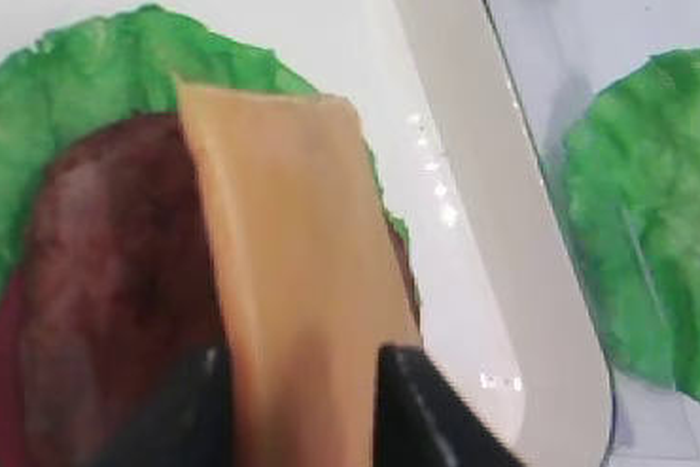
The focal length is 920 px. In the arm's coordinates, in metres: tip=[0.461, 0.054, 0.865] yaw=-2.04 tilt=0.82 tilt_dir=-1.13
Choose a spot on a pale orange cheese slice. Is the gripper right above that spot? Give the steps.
Pale orange cheese slice: pixel (294, 371)
Spot straight below the gripper: (307, 384)
Offset right in the image ≈ -0.003 m
Offset up in the image ≈ 0.001 m
Image right, in the arm's axes = (cos(yaw), sin(yaw)) = (cos(-2.04), sin(-2.04)) = (-0.452, -0.892)
Image up, in the arm's axes = (-sin(yaw), cos(yaw)) = (0.892, -0.452)
Move = offset right * image right + offset up * image up = -0.003 * (-0.452, -0.892) + 0.001 * (0.892, -0.452) = (0.002, 0.002) m
Goal = tip + move = (0.461, 0.054) + (0.002, 0.002) = (0.463, 0.056) m
Distance to move = sqrt(0.002^2 + 0.002^2) = 0.003 m
Lined up (within 0.02 m)? 0.003 < 0.02, so yes
